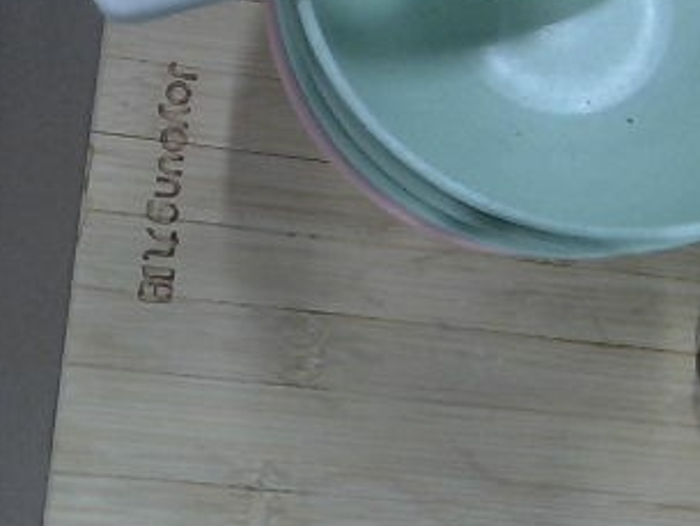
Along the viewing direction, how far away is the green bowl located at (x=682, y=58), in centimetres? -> About 27.0 centimetres.
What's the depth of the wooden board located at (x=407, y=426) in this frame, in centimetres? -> About 32.7 centimetres.
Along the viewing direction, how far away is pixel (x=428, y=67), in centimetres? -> About 26.5 centimetres.
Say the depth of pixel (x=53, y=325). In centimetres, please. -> About 30.8 centimetres.
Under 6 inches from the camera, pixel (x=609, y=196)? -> No.
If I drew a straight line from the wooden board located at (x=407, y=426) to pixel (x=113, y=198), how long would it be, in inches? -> About 4.4 inches.
